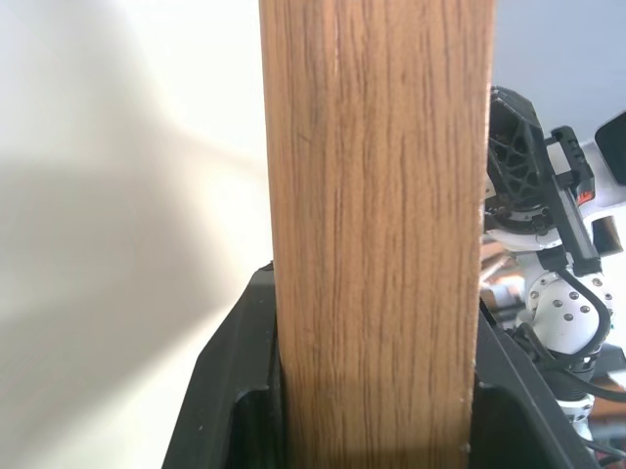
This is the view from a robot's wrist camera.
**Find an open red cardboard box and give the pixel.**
not in the image

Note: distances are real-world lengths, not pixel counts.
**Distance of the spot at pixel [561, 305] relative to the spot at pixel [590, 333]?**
0.025 meters

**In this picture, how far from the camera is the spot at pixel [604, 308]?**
0.268 meters

